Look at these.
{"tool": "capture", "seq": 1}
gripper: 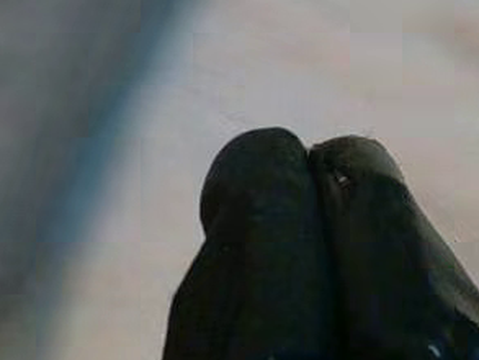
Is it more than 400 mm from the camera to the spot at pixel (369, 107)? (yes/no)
No
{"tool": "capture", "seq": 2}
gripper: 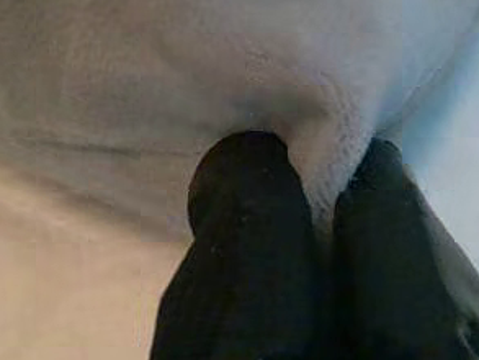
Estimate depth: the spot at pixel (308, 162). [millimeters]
73 mm
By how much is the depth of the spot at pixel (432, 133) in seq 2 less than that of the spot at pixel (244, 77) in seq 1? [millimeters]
114 mm
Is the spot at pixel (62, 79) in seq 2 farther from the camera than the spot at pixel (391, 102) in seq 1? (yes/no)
No
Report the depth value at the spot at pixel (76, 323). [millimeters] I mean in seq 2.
165 mm
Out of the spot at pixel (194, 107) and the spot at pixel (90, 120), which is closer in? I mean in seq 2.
The spot at pixel (194, 107)
